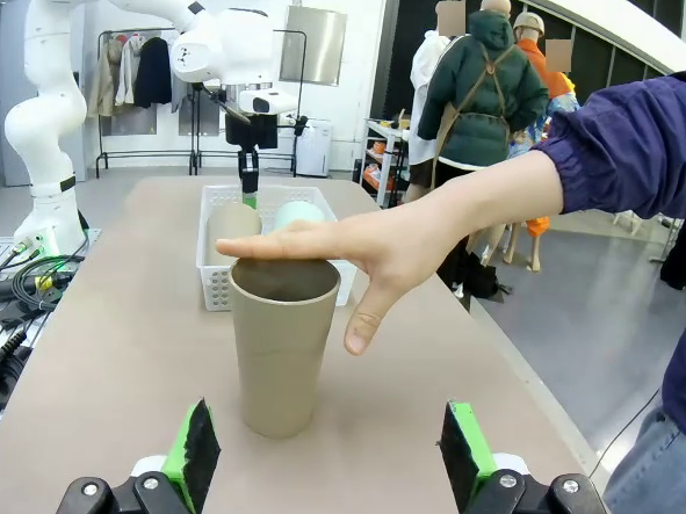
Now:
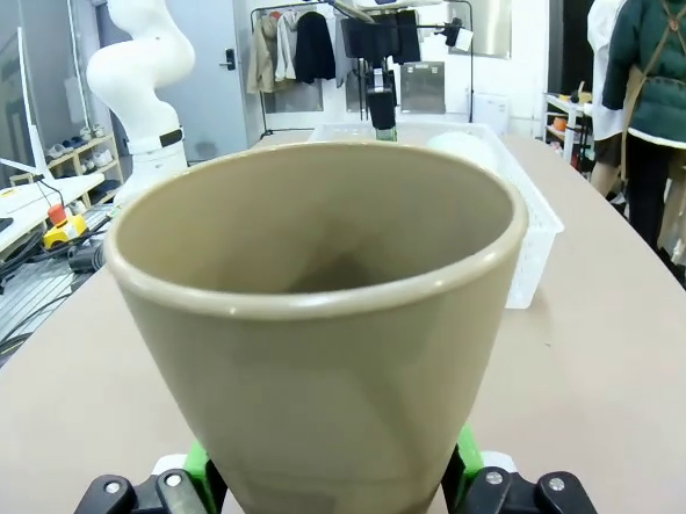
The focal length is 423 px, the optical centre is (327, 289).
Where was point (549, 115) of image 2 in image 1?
[369, 139]
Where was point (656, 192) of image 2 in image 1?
hidden
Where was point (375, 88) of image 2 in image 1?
[247, 169]
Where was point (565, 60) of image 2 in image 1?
[390, 87]
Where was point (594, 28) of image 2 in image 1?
[418, 69]
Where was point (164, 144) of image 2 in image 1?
[63, 189]
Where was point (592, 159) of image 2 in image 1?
[407, 180]
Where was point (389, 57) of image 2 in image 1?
[256, 144]
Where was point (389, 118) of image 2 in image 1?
[253, 186]
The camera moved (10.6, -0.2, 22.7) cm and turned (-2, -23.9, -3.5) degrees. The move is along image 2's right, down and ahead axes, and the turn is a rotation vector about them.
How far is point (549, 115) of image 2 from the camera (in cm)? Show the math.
Match in image 1: (369, 139)
Lens distortion: too large to triangulate
Estimated depth ≈ 275.3 cm
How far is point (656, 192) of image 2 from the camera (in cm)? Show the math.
Match in image 1: hidden, so can't triangulate
Estimated depth ≈ 136.6 cm
